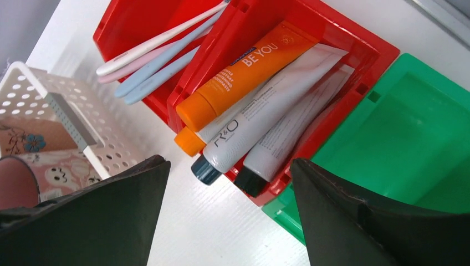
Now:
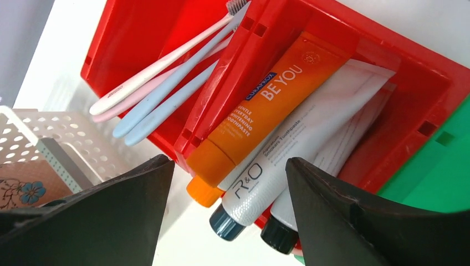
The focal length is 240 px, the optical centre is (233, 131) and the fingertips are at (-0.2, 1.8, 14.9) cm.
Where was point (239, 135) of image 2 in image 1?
[221, 90]
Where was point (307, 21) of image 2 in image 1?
[286, 11]
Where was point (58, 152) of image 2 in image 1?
[64, 106]
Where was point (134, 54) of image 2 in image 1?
[140, 27]
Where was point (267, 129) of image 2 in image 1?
[245, 90]
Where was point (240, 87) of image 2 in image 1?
[224, 54]
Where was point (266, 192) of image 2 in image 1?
[241, 143]
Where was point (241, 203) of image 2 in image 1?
[219, 152]
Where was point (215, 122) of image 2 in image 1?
[203, 81]
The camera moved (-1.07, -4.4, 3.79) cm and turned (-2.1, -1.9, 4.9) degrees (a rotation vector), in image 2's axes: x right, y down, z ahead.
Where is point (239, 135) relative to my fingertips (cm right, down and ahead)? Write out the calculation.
In image 1: (221, 90)
Lens distortion: small
With the camera's turn undone = (221, 90) rotated by (2.1, 1.9, -4.9) degrees = (225, 82)
Parallax in y = 82 − 135 = -53 px
Pixels from centre = 82 − 131 = -49 px
Depth = (focal length × move down − pixels from centre × move ahead) ÷ parallax = (240 × (-4.4) − (-49) × 3.79) ÷ (-53) = (-1056 − (-185.71)) ÷ (-53) = -870.29 ÷ (-53) = 16.4 cm
Right of the camera = (x − centre x) × depth ÷ focal length = (239 − 233) × 16.4 ÷ 240 = 0.4 cm
Down from the camera = (y − centre y) × depth ÷ focal length = (135 − 131) × 16.4 ÷ 240 = 0.3 cm
Offset = (right, down, depth) − fingertips = (0.4, 0.3, 16.4) − (-0.2, 1.8, 14.9) = (0.6, -1.5, 1.5) cm
Would closing now pinch that exact spot? no
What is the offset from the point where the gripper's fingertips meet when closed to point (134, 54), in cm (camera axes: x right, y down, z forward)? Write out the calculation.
In image 1: (140, 27)
Lens distortion: small
With the camera's turn undone = (140, 27) rotated by (2.1, 1.9, -4.9) degrees = (139, 26)
Parallax in y = 26 − 54 = -28 px
Pixels from centre = 26 − 131 = -105 px
Depth = (focal length × move down − pixels from centre × move ahead) ÷ parallax = (240 × (-4.4) − (-105) × 3.79) ÷ (-28) = (-1056 − (-397.95)) ÷ (-28) = -658.05 ÷ (-28) = 23.5 cm
Right of the camera = (x − centre x) × depth ÷ focal length = (134 − 233) × 23.5 ÷ 240 = -9.7 cm
Down from the camera = (y − centre y) × depth ÷ focal length = (54 − 131) × 23.5 ÷ 240 = -7.5 cm
Offset = (right, down, depth) − fingertips = (-9.7, -7.5, 23.5) − (-0.2, 1.8, 14.9) = (-9.5, -9.3, 8.6) cm
Would closing now pinch that exact spot? no
